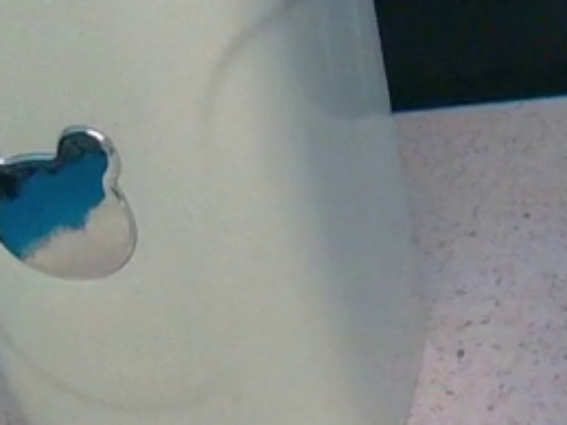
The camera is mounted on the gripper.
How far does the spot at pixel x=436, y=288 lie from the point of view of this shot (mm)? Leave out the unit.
356
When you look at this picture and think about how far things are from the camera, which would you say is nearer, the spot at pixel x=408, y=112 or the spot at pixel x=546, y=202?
spot at pixel x=546, y=202
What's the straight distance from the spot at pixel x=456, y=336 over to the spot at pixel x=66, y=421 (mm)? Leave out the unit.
148
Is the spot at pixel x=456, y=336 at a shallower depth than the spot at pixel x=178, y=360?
No
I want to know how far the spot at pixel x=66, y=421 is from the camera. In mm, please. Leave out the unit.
261
